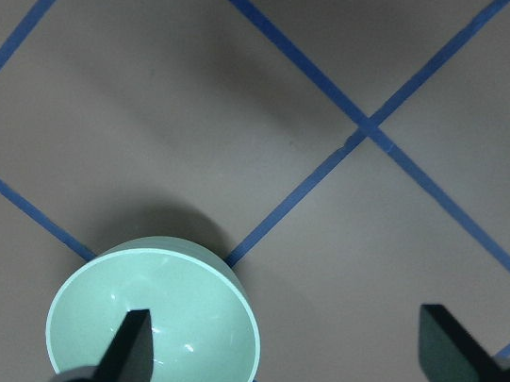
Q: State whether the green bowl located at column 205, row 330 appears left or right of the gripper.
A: left
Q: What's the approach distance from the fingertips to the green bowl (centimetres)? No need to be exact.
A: 18 cm
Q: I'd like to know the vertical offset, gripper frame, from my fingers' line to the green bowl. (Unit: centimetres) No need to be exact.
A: down: 10 cm
